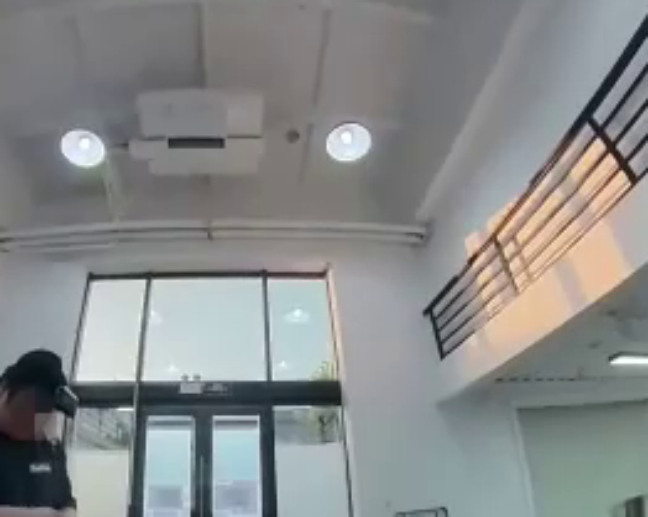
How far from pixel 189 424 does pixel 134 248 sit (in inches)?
98.72

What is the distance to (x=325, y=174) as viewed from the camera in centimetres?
580.1

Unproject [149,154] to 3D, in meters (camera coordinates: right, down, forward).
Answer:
(-1.960, -1.300, 4.195)

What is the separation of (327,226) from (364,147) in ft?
3.828

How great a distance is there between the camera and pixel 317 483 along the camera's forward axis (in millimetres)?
3675

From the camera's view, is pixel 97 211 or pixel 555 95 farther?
pixel 97 211

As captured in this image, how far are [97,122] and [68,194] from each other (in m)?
1.357

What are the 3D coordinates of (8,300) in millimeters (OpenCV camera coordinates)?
(-4157, 292, 3961)

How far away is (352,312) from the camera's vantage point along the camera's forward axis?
15.891ft

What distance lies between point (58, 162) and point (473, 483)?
22.699 ft

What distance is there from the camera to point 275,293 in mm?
5109

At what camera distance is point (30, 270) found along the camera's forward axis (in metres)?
4.319

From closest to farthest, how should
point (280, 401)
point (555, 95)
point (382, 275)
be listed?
point (555, 95) < point (280, 401) < point (382, 275)

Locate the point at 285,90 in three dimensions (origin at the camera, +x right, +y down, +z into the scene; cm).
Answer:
(-42.7, -213.5, 480.8)

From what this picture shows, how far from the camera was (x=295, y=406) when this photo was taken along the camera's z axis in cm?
416.5

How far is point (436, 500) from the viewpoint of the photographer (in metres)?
3.548

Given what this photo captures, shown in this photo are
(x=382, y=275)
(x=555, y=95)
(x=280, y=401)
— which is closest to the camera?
(x=555, y=95)

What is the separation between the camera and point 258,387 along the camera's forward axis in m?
4.166

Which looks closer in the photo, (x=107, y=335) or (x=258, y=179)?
(x=107, y=335)

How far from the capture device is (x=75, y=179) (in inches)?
194.52

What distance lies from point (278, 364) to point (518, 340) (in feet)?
8.872

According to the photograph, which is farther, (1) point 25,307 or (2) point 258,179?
(2) point 258,179

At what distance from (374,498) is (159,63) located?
5.560m
